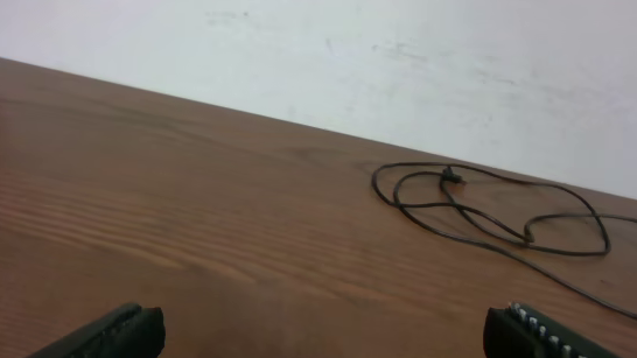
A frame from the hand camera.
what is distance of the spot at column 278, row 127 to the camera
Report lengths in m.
0.593 meters.
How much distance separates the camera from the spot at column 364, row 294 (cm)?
33.1 centimeters.
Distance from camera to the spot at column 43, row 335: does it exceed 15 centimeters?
Yes.
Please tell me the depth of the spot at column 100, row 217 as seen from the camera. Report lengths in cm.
34.9 centimeters.
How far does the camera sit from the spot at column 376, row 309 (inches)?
12.5 inches.
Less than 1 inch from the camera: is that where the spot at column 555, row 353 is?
No.
